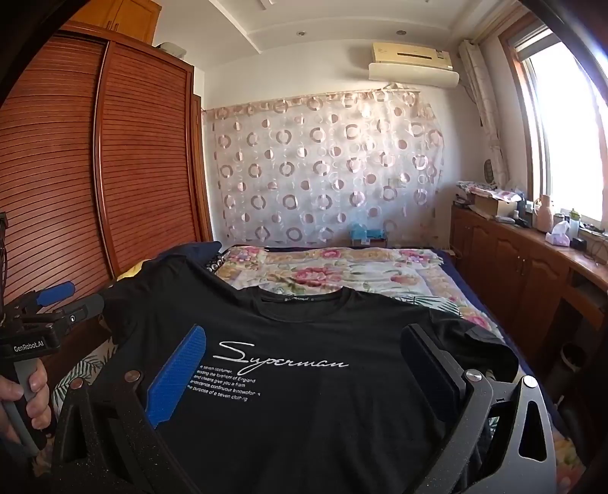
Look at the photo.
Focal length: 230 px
The distance from the camera to the spot at 276,425 is 214 millimetres.
The depth of the spot at 349,277 is 1175 millimetres.
The estimated depth of the spot at 167,369 from the camera is 76 millimetres.
From where the picture was taken, the spot at 400,418 is about 202 millimetres away.
Seen from the camera, the spot at 354,252 lies at a depth of 1497 millimetres.
Of the spot at 252,249 and the spot at 232,122, the one farther from the camera is the spot at 232,122.
